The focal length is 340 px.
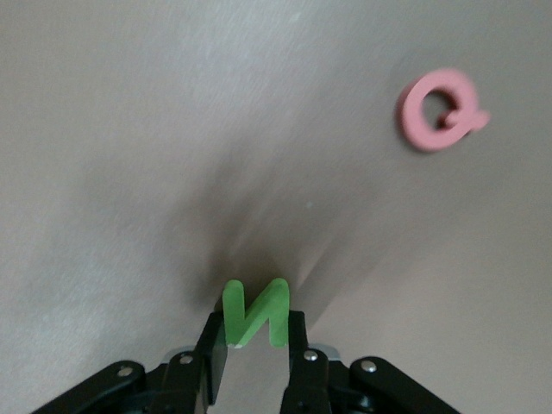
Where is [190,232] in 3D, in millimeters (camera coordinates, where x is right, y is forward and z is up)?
(-40, 151, -11)

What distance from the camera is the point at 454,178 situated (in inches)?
6.20

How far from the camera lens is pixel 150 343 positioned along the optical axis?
0.162 m

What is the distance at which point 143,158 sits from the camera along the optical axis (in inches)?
5.56

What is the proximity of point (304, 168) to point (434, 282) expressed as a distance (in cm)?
9.0

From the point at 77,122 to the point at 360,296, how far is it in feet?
0.493

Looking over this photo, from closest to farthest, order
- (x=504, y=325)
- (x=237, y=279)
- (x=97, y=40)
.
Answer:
(x=97, y=40) < (x=237, y=279) < (x=504, y=325)

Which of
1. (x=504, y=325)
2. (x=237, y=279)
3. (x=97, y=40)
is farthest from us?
(x=504, y=325)

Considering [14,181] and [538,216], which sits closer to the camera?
[14,181]

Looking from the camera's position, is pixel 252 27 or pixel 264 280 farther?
pixel 264 280

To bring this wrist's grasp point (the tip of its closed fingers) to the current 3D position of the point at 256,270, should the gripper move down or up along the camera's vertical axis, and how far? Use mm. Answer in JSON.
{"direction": "up", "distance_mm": 30}

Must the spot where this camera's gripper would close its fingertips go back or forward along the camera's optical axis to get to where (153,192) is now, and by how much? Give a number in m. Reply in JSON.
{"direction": "back", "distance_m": 0.019}

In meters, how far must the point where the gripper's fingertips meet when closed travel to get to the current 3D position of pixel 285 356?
0.023

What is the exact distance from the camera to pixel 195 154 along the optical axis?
0.143 m

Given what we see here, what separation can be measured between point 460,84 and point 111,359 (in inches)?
7.99

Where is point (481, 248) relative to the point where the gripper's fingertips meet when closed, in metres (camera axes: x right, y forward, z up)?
(0.114, 0.004, 0.039)

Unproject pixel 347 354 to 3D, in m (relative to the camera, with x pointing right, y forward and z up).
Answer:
(0.036, 0.174, -0.077)

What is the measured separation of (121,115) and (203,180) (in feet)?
0.139

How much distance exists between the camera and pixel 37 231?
0.472 feet

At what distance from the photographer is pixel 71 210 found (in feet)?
0.470

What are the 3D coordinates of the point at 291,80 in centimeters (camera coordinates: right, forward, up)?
(0.5, 14.0, 5.4)

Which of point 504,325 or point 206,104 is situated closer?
point 206,104

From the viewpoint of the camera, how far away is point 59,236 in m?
0.145

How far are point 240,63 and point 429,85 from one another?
79 mm

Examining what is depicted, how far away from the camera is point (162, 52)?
0.435ft

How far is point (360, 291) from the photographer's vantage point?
6.54 inches

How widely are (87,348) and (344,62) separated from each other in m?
0.177
